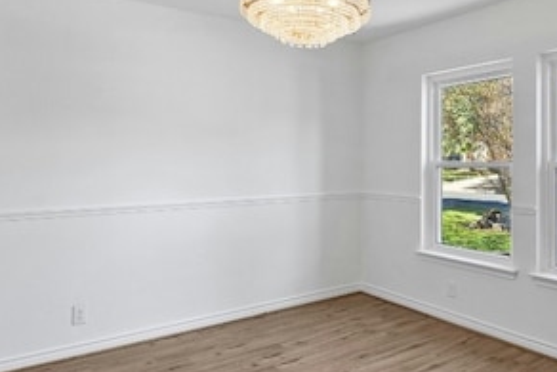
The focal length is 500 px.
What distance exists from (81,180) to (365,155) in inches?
99.1

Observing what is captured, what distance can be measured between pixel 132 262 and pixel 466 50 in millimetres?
3005

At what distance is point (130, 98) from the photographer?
3876mm

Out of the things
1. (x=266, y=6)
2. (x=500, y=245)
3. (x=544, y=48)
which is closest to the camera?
(x=266, y=6)

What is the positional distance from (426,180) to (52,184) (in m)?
2.86

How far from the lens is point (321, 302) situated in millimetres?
4683

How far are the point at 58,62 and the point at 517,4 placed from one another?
3191mm

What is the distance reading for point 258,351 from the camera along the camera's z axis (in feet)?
11.8

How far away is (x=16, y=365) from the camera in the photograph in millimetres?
3575

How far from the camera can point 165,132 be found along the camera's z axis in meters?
4.02

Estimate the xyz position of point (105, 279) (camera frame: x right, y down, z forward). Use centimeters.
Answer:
(-117, 65, 385)

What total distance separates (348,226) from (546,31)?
2563 millimetres

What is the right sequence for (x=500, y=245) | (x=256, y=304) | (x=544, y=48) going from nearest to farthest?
(x=544, y=48) → (x=500, y=245) → (x=256, y=304)

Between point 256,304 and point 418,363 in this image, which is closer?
point 418,363

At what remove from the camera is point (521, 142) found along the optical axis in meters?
3.37

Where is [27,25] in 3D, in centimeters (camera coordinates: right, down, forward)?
(-157, -104, 353)

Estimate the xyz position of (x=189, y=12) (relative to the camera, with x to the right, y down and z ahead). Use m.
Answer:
(-0.65, -1.36, 4.05)

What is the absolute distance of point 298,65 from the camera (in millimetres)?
4548

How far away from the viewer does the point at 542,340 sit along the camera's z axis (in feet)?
10.5

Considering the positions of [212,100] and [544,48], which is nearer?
[544,48]

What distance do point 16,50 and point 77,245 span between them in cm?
133

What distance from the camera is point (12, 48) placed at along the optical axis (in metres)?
3.50

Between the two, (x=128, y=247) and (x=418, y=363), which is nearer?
(x=418, y=363)
